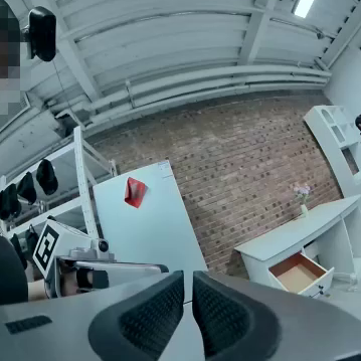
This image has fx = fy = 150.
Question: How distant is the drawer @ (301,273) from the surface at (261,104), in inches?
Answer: Around 88.0 inches

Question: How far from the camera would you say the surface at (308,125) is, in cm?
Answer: Around 193.7 centimetres

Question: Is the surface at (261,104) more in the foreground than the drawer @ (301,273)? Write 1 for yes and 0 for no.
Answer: 0

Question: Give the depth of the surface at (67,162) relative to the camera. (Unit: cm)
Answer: Around 110.9 centimetres

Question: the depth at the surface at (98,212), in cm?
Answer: Around 89.7 centimetres

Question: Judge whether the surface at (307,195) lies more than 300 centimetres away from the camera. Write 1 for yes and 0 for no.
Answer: 0

